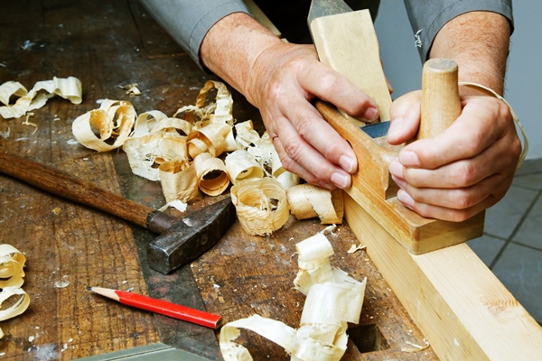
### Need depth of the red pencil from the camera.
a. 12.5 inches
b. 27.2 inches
b

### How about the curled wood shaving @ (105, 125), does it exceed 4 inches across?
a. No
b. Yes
a

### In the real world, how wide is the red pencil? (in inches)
0.4 inches

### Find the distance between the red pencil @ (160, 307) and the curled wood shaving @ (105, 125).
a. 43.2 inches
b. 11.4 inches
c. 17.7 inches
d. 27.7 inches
b

